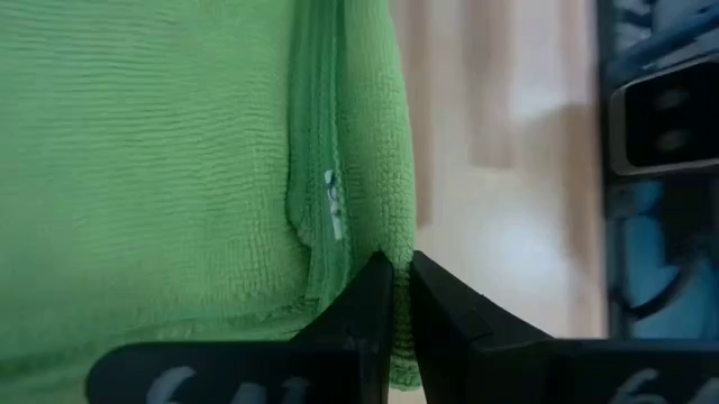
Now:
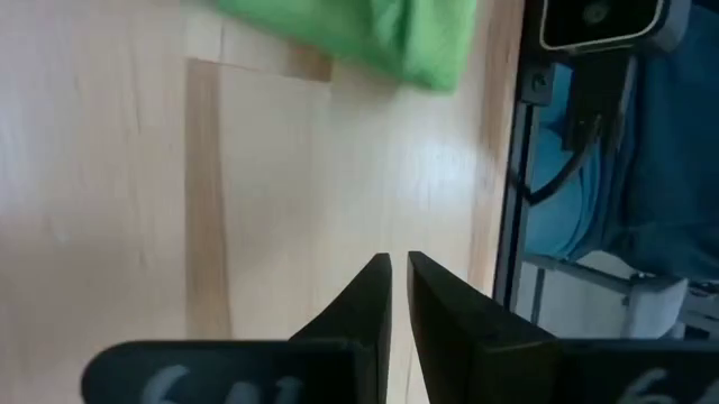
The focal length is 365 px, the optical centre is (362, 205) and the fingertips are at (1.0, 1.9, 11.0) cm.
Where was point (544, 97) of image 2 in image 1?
[629, 208]
